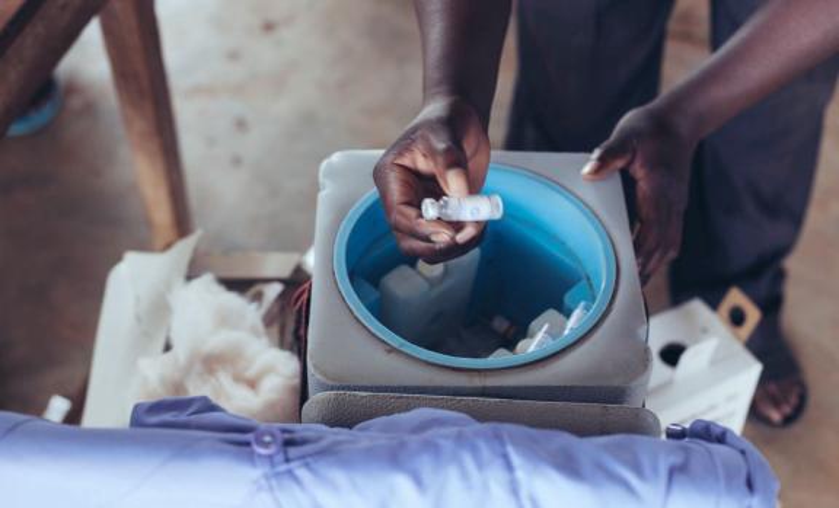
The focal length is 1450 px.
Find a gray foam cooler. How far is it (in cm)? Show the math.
Position in the image: (421, 373)
Opposite edges: (313, 294), (646, 318)
Apparent size = √((646 − 313)² + (318 − 294)²) = 334 px
Real size ≈ 23.0 cm
Distance from the camera = focal length × real size / apparent size = 1450 × 23.0 / 334 = 99.9 cm
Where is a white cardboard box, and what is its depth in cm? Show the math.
Position in the image: (699, 368)
Opposite edges: (670, 309), (736, 431)
Apparent size = √((736 − 670)² + (431 − 309)²) = 139 px
Real size ≈ 12.6 cm
Distance from the camera = focal length × real size / apparent size = 1450 × 12.6 / 139 = 131.4 cm
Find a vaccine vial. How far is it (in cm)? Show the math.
Position in the image: (463, 208)
Opposite edges: (423, 210), (503, 207)
Apparent size = √((503 − 423)² + (210 − 207)²) = 80 px
Real size ≈ 5.7 cm
Distance from the camera = focal length × real size / apparent size = 1450 × 5.7 / 80 = 103.3 cm
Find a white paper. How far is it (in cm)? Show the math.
Position in the image: (131, 328)
Opposite edges: (92, 425), (197, 232)
Apparent size = √((197 − 92)² + (425 − 232)²) = 220 px
Real size ≈ 19.8 cm
Distance from the camera = focal length × real size / apparent size = 1450 × 19.8 / 220 = 130.5 cm
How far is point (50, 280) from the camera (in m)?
1.642
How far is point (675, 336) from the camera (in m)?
1.360
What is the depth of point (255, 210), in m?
1.738
